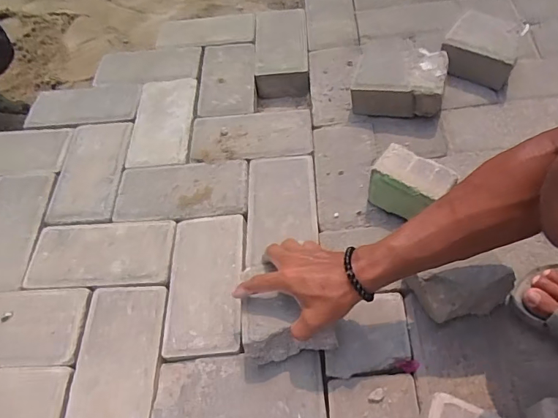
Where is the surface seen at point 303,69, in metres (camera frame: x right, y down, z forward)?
(0.047, -0.260, 0.822)

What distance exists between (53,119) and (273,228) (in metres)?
0.46

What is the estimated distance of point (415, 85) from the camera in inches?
26.30

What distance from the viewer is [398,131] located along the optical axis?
71.5 centimetres

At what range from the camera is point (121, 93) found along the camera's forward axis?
0.82m

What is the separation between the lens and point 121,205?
2.248 ft

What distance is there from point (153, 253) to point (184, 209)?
3.39 inches

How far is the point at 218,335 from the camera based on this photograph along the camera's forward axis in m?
0.56

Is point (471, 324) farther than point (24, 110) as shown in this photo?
No

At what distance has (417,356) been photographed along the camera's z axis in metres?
0.52

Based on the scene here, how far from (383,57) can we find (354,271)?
440 mm

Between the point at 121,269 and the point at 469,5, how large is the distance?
0.78 m

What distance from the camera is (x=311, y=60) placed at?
32.60 inches

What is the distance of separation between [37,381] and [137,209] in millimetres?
260

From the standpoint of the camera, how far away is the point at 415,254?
0.43 m

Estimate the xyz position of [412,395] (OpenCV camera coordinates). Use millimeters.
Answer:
(154, 215, 496)

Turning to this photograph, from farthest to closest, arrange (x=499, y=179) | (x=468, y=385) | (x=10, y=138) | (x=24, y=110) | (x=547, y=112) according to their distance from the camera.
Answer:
(x=24, y=110)
(x=10, y=138)
(x=547, y=112)
(x=468, y=385)
(x=499, y=179)

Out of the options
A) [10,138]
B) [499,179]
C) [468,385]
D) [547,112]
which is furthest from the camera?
[10,138]

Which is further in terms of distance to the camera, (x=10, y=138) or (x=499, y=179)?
(x=10, y=138)

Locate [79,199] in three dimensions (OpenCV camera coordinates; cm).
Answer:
(-30.5, -1.4, 68.9)

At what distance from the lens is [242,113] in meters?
0.77

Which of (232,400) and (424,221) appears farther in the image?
(232,400)

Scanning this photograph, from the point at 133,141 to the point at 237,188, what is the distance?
209 millimetres
